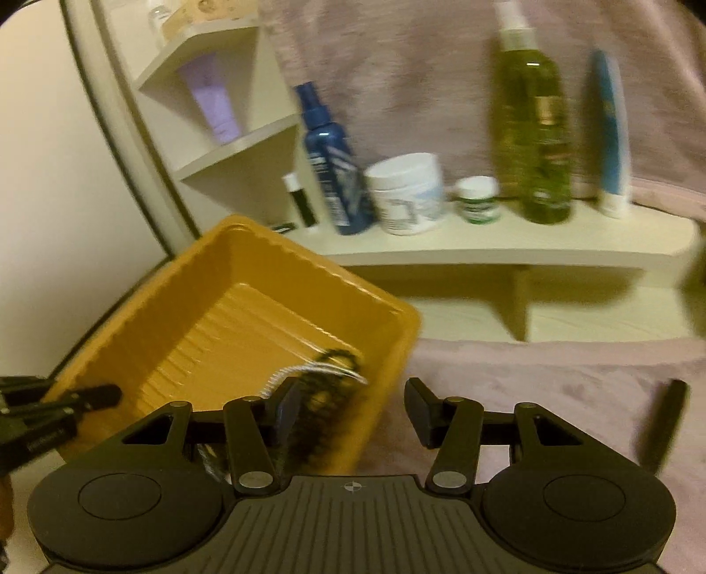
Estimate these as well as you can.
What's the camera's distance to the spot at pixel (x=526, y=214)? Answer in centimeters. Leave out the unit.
23.3
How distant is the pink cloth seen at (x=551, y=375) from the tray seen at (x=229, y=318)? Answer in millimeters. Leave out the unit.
299
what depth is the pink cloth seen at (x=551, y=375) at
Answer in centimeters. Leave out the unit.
22.6
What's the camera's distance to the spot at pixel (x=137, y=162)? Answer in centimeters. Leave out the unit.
41.9
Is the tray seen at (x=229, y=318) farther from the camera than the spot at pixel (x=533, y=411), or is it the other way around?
tray seen at (x=229, y=318)
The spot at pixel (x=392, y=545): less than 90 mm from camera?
yes
